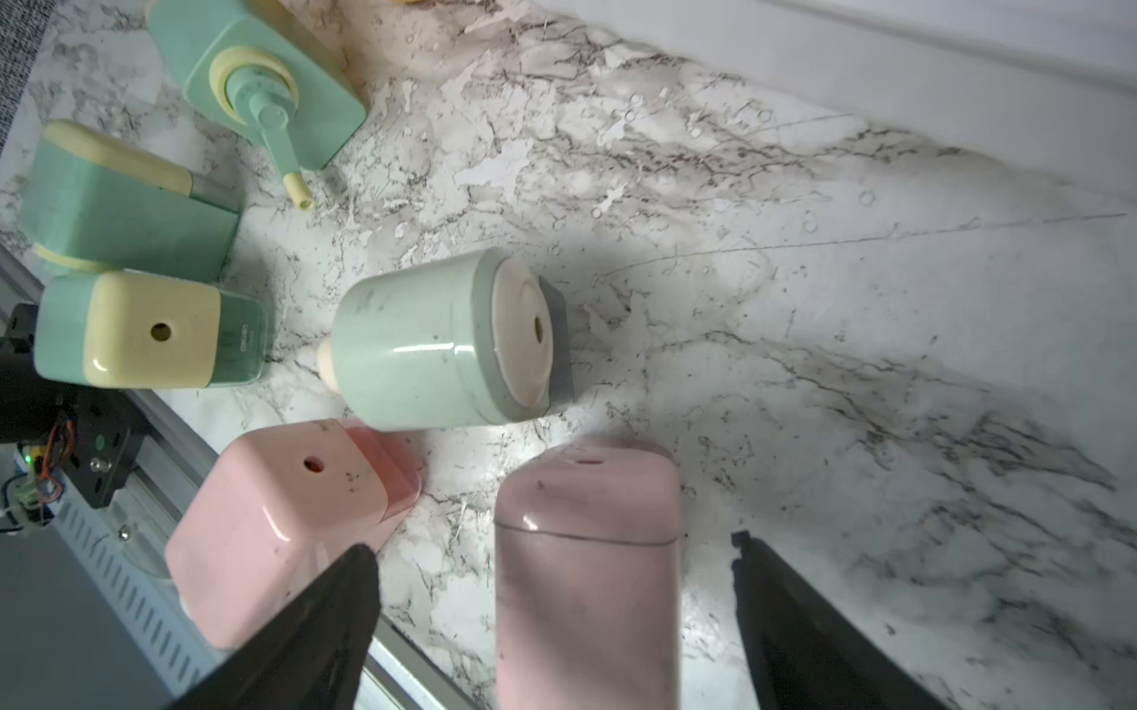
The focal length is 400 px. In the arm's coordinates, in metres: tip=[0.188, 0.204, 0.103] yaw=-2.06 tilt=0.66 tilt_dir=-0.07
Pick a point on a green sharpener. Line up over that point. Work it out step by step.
Green sharpener: at (442, 338)
Going straight down, the gripper lands at: (618, 490)
Gap right in the image ~ -0.039 m
Gap up in the image ~ 0.055 m
Image right, in the arm's axes = (cos(yaw), sin(yaw)) = (cos(-2.06), sin(-2.06)) = (-0.470, -0.883)
Image up, in the arm's axes = (-sin(yaw), cos(yaw)) = (0.883, -0.470)
Move = gap right * image right + gap up * image up = -0.039 * (-0.470, -0.883) + 0.055 * (0.883, -0.470) = (0.067, 0.009) m
Goal = tip + move = (0.188, 0.204) + (0.067, 0.009) = (0.255, 0.213) m
Distance to move = sqrt(0.067**2 + 0.009**2) = 0.068 m
Lined up already (within 0.02 m)? 0.068 >= 0.02, so no
